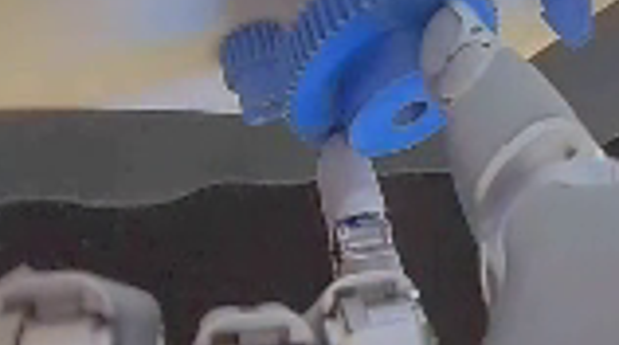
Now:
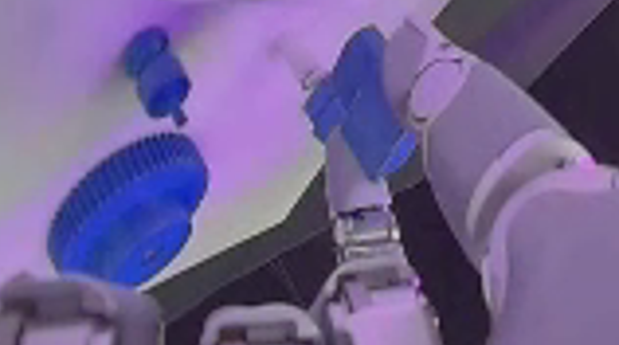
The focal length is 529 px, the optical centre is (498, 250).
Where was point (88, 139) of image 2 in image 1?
out of view
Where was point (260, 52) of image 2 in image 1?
out of view
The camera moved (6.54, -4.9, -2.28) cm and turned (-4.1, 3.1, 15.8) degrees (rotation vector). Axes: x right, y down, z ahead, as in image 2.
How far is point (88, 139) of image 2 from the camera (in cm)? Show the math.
Same point in image 1: out of view, so can't triangulate
Depth by eye: about 12.5 cm
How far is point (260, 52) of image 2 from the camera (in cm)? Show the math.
Same point in image 1: out of view, so can't triangulate
Depth by eye: about 16.9 cm
